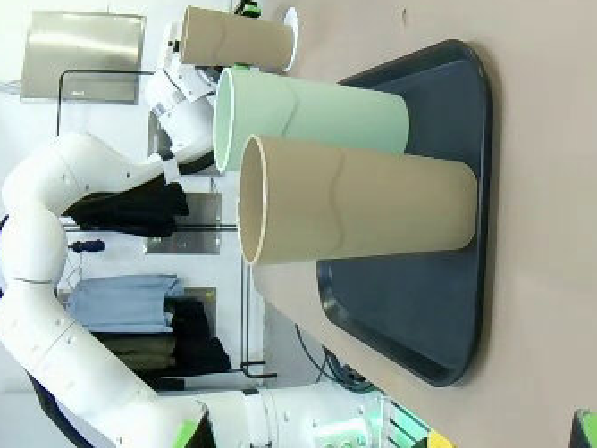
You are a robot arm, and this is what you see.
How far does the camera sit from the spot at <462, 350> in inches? 18.1
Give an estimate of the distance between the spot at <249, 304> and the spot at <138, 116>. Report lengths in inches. 58.2
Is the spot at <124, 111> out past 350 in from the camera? No
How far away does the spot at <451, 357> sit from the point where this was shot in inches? 18.7
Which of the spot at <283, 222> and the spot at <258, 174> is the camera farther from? spot at <258, 174>
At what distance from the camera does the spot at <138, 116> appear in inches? 163.1
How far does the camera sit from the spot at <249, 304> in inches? 176.1
